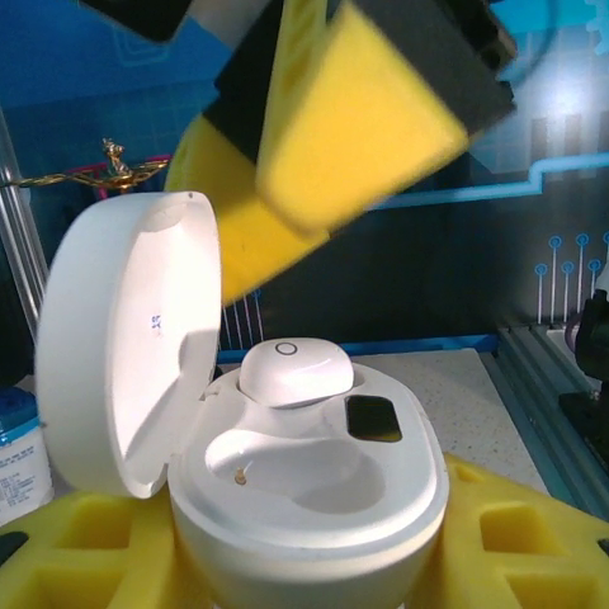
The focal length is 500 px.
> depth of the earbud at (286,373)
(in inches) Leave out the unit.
3.3
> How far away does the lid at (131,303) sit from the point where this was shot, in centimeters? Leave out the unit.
7.2
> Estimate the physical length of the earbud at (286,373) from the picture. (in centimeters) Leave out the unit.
2.0
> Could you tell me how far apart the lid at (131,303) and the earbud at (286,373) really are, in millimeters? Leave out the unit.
28
